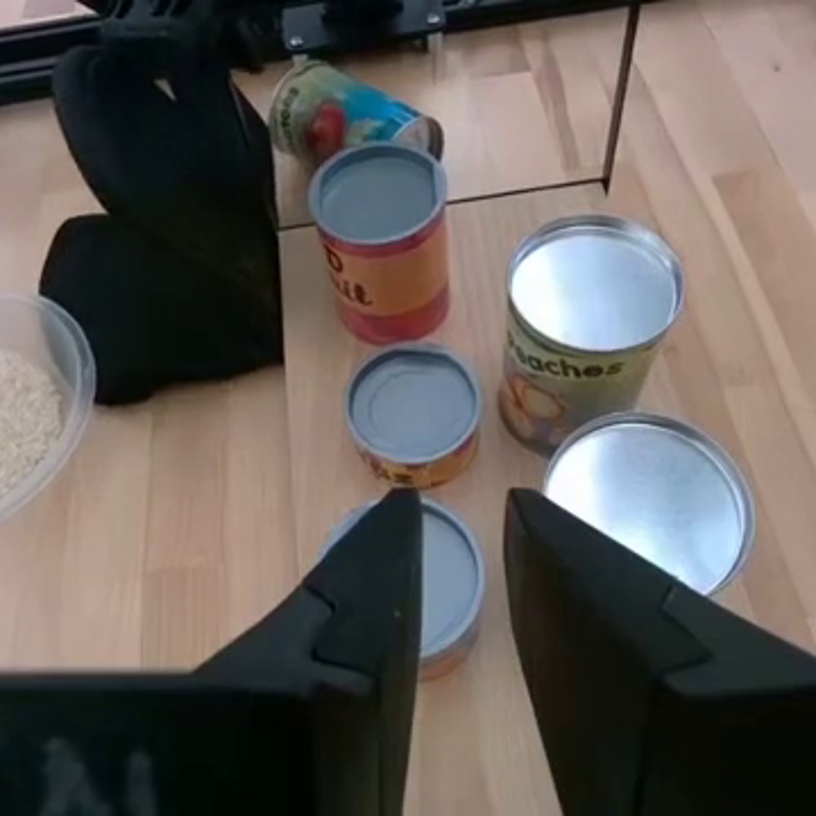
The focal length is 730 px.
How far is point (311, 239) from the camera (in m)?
0.444
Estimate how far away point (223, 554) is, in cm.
39.8
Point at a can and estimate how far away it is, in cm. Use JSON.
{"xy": [592, 279], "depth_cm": 29.1}
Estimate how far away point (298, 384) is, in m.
0.393
